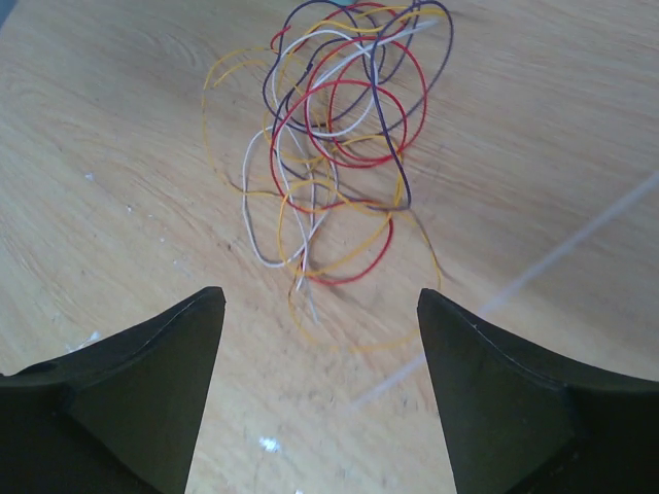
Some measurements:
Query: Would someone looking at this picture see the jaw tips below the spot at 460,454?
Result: No.
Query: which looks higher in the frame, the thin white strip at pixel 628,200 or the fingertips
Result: The thin white strip at pixel 628,200.
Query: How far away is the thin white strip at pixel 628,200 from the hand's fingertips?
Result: 19.2 cm.
